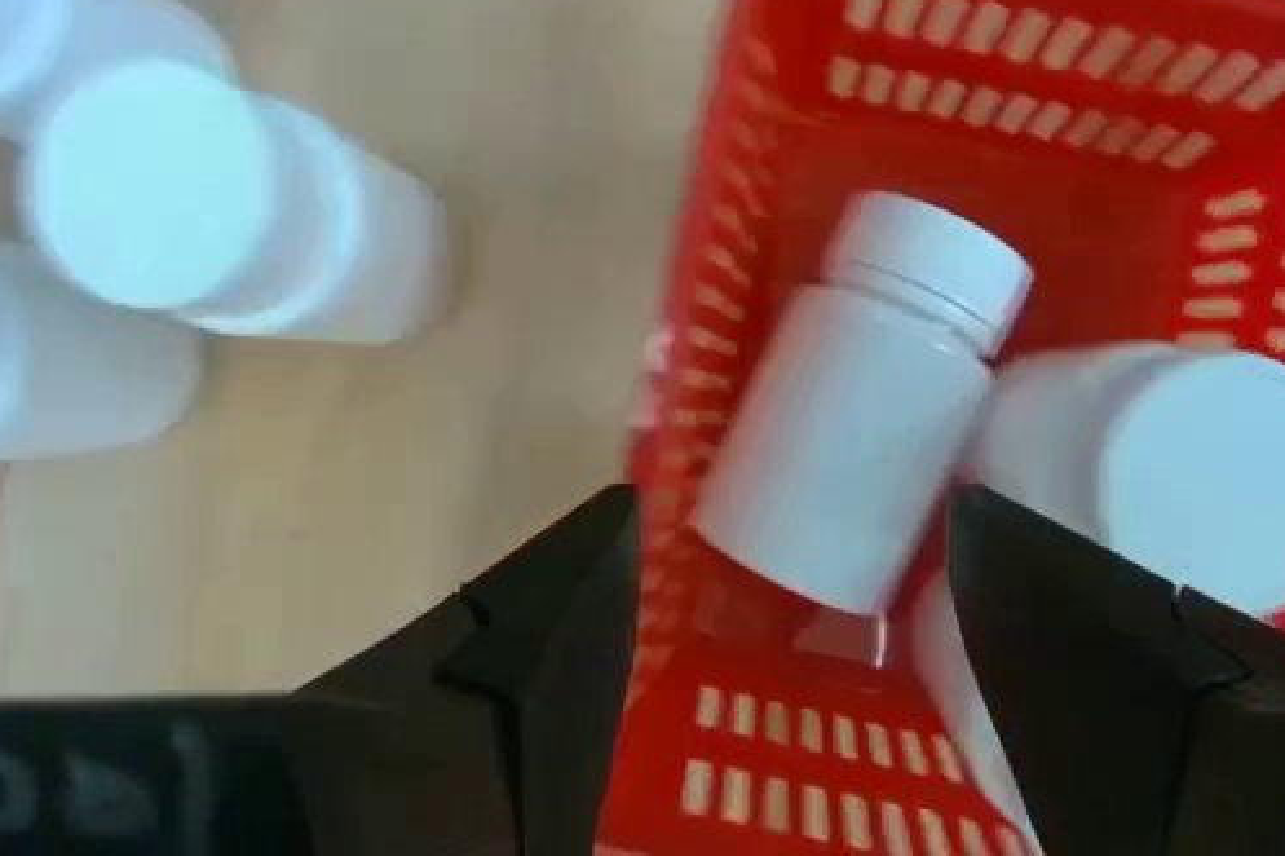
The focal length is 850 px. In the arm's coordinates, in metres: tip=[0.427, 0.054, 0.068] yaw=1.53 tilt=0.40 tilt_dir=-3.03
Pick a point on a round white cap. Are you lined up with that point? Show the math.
Round white cap: pixel (934, 259)
Where the gripper would land: (806, 499)
Gap right in the image ≈ 0.021 m
Gap up in the image ≈ 0.041 m
Image right, in the arm's axes = (cos(yaw), sin(yaw)) = (cos(1.53), sin(1.53)) = (0.041, 0.999)
Image up, in the arm's axes = (-sin(yaw), cos(yaw)) = (-0.999, 0.041)
Move = gap right * image right + gap up * image up = 0.021 * (0.041, 0.999) + 0.041 * (-0.999, 0.041) = (-0.040, 0.023) m
Goal = tip + move = (0.427, 0.054) + (-0.040, 0.023) = (0.387, 0.077) m
Length of the move = sqrt((-0.040)^2 + 0.023^2) = 0.046 m
Lined up (within 0.02 m)? 0.046 >= 0.02, so no
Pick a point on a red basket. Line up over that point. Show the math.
Red basket: pixel (1193, 128)
Where the gripper would land: (806, 499)
Gap right in the image ≈ 0.074 m
Gap up in the image ≈ 0.070 m
Image right, in the arm's axes = (cos(yaw), sin(yaw)) = (cos(1.53), sin(1.53)) = (0.041, 0.999)
Image up, in the arm's axes = (-sin(yaw), cos(yaw)) = (-0.999, 0.041)
Move = gap right * image right + gap up * image up = 0.074 * (0.041, 0.999) + 0.070 * (-0.999, 0.041) = (-0.067, 0.077) m
Goal = tip + move = (0.427, 0.054) + (-0.067, 0.077) = (0.360, 0.131) m
Length of the move = sqrt((-0.067)^2 + 0.077^2) = 0.102 m
Lined up to begin with (within 0.02 m)? 0.102 >= 0.02, so no
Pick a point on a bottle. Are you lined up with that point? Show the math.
Bottle: pixel (872, 378)
Where the gripper would land: (806, 499)
Gap right in the image ≈ 0.011 m
Gap up in the image ≈ 0.020 m
Image right, in the arm's axes = (cos(yaw), sin(yaw)) = (cos(1.53), sin(1.53)) = (0.041, 0.999)
Image up, in the arm's axes = (-sin(yaw), cos(yaw)) = (-0.999, 0.041)
Move = gap right * image right + gap up * image up = 0.011 * (0.041, 0.999) + 0.020 * (-0.999, 0.041) = (-0.020, 0.012) m
Goal = tip + move = (0.427, 0.054) + (-0.020, 0.012) = (0.407, 0.066) m
Length of the move = sqrt((-0.020)^2 + 0.012^2) = 0.023 m
Lined up (within 0.02 m)? 0.023 >= 0.02, so no
